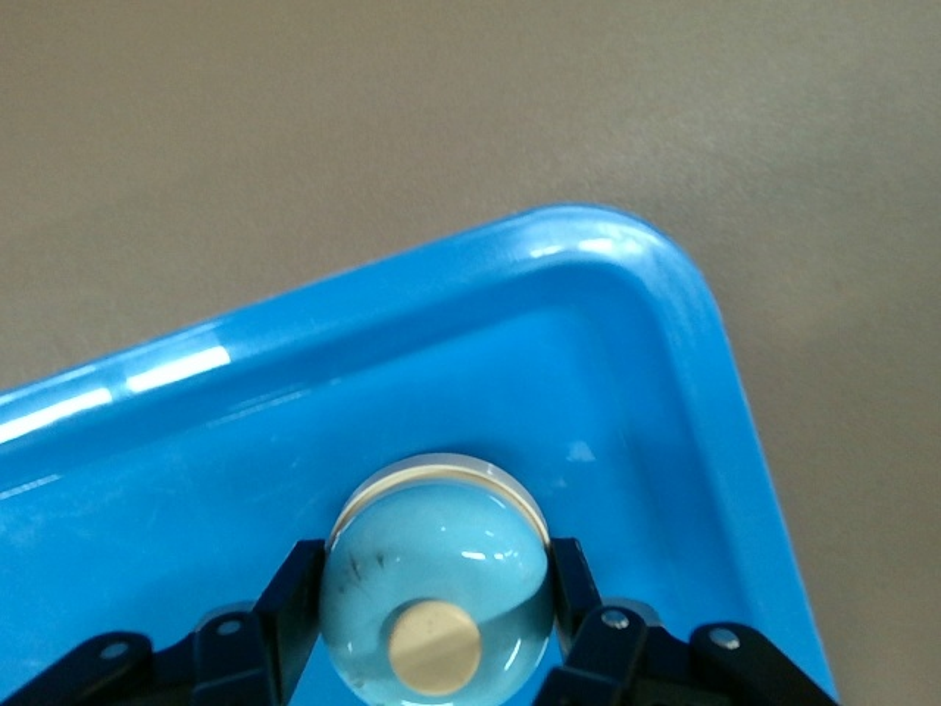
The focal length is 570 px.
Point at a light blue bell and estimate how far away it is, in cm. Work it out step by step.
Pixel: (435, 574)
Opposite edges: (322, 579), (550, 579)
Apparent span = 550 - 322 = 228 px
Real span ~ 5.3 cm
Depth = focal length * real span / apparent span = 570 * 5.3 / 228 = 13.2 cm
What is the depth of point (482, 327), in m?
0.163
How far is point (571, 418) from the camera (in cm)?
16.6
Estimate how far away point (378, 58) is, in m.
0.163
